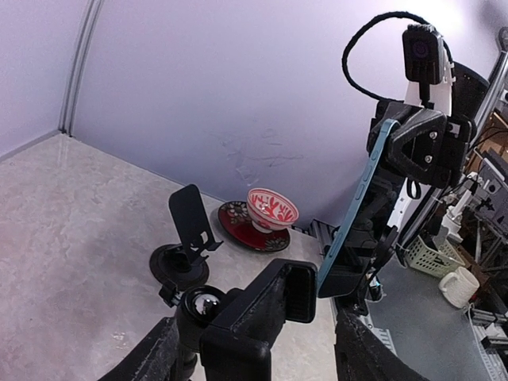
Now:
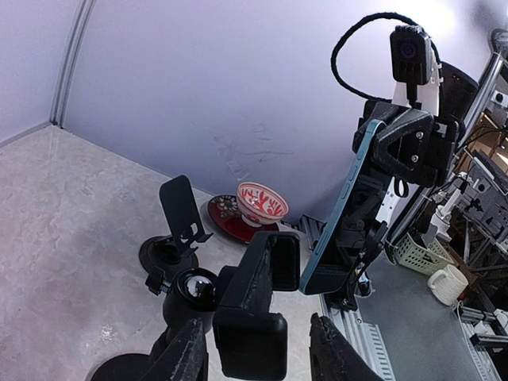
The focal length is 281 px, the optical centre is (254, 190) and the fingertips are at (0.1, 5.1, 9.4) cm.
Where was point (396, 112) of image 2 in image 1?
[409, 112]
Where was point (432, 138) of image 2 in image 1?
[445, 138]
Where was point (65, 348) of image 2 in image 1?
[77, 358]
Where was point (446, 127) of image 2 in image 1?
[459, 127]
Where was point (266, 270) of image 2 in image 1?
[274, 298]
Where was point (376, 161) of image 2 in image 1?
[391, 161]
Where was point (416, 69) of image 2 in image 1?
[429, 68]
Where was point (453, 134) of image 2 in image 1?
[466, 134]
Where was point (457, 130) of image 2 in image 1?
[470, 130]
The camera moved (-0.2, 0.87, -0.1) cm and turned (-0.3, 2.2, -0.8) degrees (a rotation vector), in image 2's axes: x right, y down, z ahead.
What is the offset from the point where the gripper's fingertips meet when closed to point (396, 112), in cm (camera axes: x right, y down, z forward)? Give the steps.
Match in image 1: (409, 112)
Lens distortion: too large to triangulate
Depth ≈ 21.9 cm
Right of the camera ≈ 12.4 cm
Down from the camera ≈ -6.9 cm
Offset = (right, down, depth) - fingertips = (12.4, -6.9, 21.9) - (0.1, 5.1, 9.4) = (12.3, -12.0, 12.5) cm
Is that point where the fingertips would close? no
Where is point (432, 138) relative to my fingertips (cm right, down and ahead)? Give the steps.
Match in image 1: (445, 138)
Lens distortion: too large to triangulate
Depth ≈ 21.5 cm
Right of the camera ≈ 16.0 cm
Down from the camera ≈ -4.7 cm
Offset = (right, down, depth) - fingertips = (16.0, -4.7, 21.5) - (0.1, 5.1, 9.4) = (15.9, -9.8, 12.1) cm
Is that point where the fingertips would close? no
